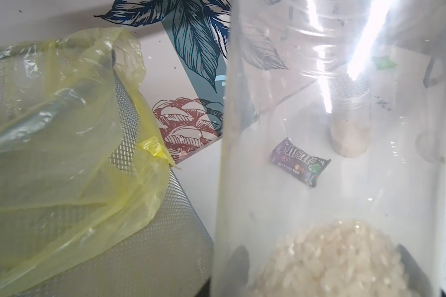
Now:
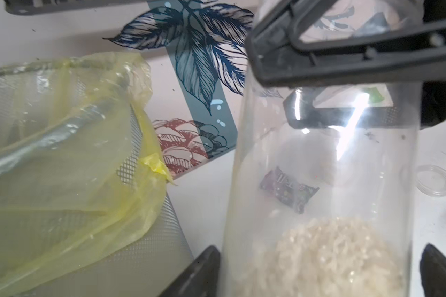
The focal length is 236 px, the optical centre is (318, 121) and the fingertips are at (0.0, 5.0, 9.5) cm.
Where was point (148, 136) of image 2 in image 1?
[145, 119]
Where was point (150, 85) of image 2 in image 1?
[142, 63]
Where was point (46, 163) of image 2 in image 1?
[19, 158]
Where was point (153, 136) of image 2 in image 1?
[152, 118]
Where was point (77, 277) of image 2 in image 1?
[85, 268]
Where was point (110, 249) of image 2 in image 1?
[115, 240]
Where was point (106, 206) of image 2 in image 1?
[103, 197]
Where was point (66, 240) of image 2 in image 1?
[64, 235]
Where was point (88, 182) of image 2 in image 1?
[74, 174]
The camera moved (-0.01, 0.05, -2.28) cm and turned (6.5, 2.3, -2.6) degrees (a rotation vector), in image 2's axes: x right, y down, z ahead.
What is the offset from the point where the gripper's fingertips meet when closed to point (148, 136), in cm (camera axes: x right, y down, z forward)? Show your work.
Match in image 1: (145, 119)
Lens distortion: small
Corrected for the turn = (145, 119) rotated by (-6.5, -2.3, 2.6) degrees = (129, 138)
Parallax in x = 129 - 148 = -19 px
Pixels from centre = 129 - 318 = -189 px
Depth = (focal length * move right - pixels from centre * move ahead) / parallax = (236 * (-0.01) - (-189) * (-2.28)) / (-19) = (-2.36 - 430.92) / (-19) = -433.28 / (-19) = 22.8 cm
Right of the camera = (x - centre x) * depth / focal length = (148 - 318) * 22.8 / 236 = -16.4 cm
Down from the camera = (y - centre y) * depth / focal length = (136 - 121) * 22.8 / 236 = 1.4 cm
From the fingertips = (right, down, depth) - fingertips = (-16.4, 1.4, 22.8) - (0.0, 5.0, 9.5) = (-16.4, -3.6, 13.3) cm
Between the fingers? no
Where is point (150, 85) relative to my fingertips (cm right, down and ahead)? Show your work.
Match in image 1: (142, 63)
Lens distortion: small
Corrected for the turn = (142, 63) rotated by (-6.5, -2.3, 2.6) degrees = (133, 81)
Parallax in x = 133 - 150 = -17 px
Pixels from centre = 133 - 318 = -185 px
Depth = (focal length * move right - pixels from centre * move ahead) / parallax = (236 * (-0.01) - (-185) * (-2.28)) / (-17) = (-2.36 - 421.8) / (-17) = -424.16 / (-17) = 25.0 cm
Right of the camera ~ -17.9 cm
Down from the camera ~ -3.6 cm
From the fingertips = (right, down, depth) - fingertips = (-17.9, -3.6, 25.0) - (0.0, 5.0, 9.5) = (-17.9, -8.6, 15.5) cm
Between the fingers? no
